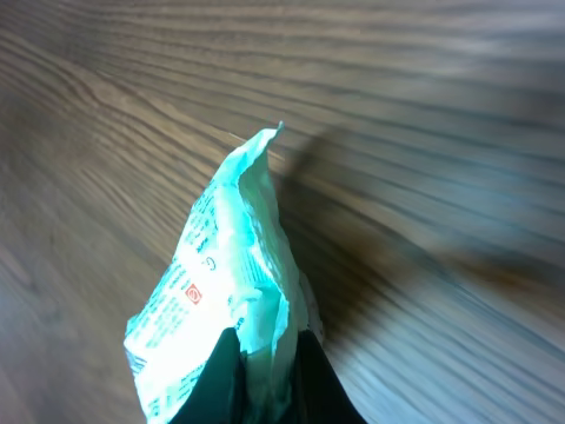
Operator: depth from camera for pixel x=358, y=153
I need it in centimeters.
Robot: 12.6cm
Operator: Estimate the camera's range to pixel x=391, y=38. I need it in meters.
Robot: 0.116m
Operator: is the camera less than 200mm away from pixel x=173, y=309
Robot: Yep
